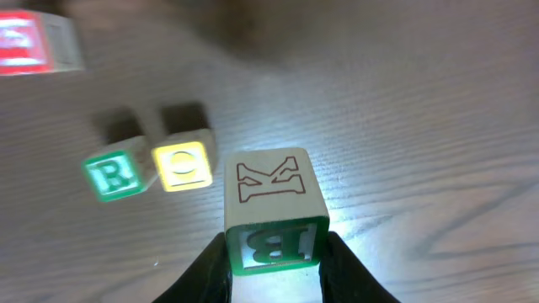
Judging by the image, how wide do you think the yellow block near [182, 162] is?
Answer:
3.2 centimetres
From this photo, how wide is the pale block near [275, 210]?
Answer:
2.9 centimetres
